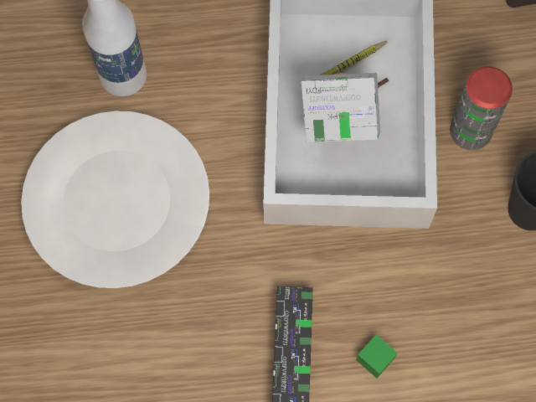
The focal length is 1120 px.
Q: depth from camera for pixel (381, 302)
Report lengths in metres.
A: 1.32 metres
Q: depth from camera for the plate at (115, 199)
Report lengths in metres.
A: 1.36 metres
Q: depth from camera for pixel (21, 225)
Report lengths in metres.
A: 1.36 metres
